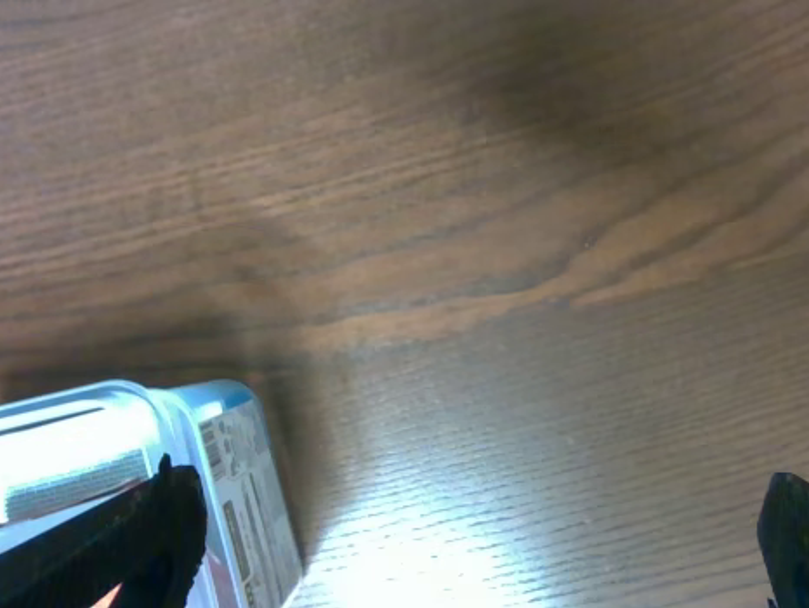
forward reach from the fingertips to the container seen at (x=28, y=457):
101 mm.
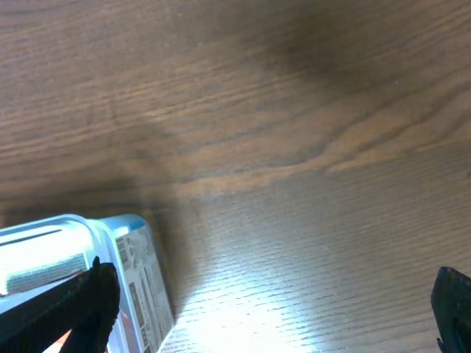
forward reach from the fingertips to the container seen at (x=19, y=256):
102 mm.
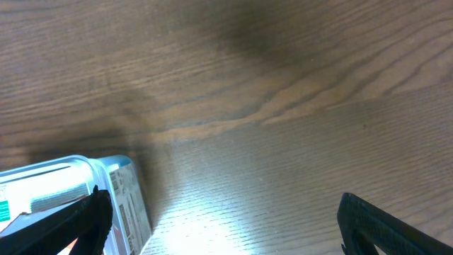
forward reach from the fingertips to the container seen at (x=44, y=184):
102 mm.
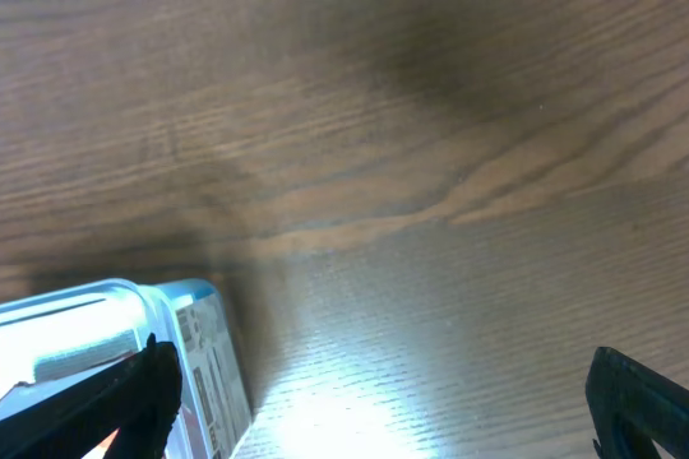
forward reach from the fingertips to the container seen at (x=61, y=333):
102 mm.
